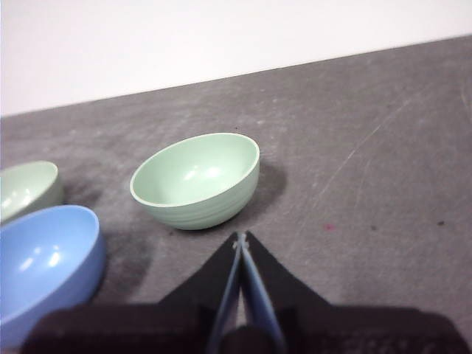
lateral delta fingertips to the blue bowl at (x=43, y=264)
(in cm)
Left 19.8 centimetres.
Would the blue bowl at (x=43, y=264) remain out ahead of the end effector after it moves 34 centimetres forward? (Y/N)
N.
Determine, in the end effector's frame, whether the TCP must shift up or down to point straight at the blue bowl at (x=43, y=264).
Down.
